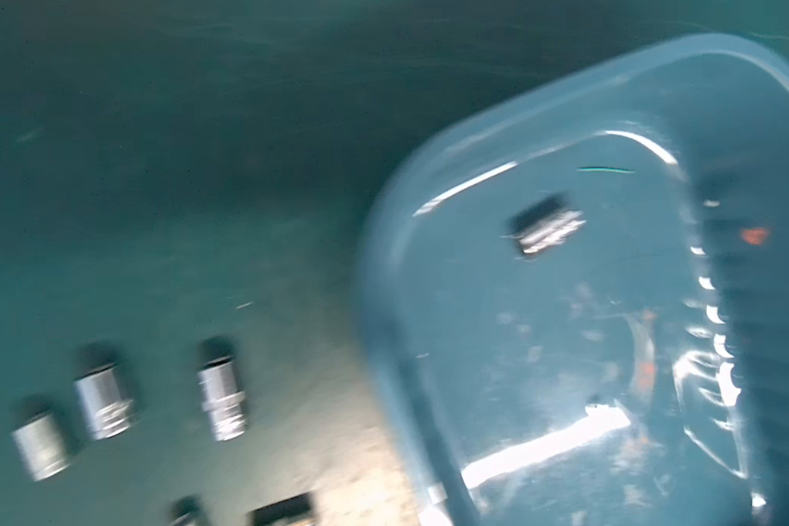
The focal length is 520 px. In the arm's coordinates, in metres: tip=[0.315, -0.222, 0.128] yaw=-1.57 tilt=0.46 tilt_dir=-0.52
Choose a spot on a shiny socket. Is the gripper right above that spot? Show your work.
Shiny socket: pixel (98, 387)
Going straight down, the gripper lands at: (393, 343)
Offset right in the image ≈ -0.100 m
Offset up in the image ≈ -0.006 m
Image right, in the arm's axes = (cos(yaw), sin(yaw)) = (cos(-1.57), sin(-1.57)) = (0.001, -1.000)
Image up, in the arm's axes = (-sin(yaw), cos(yaw)) = (1.000, 0.001)
Move = offset right × image right + offset up × image up = -0.100 × (0.001, -1.000) + (-0.006) × (1.000, 0.001) = (-0.006, 0.100) m
New position = tip + move = (0.315, -0.222) + (-0.006, 0.100) = (0.309, -0.122) m
Distance to move = √((-0.006)² + 0.100²) = 0.100 m
Lined up (within 0.02 m)? 0.100 ≥ 0.02, so no
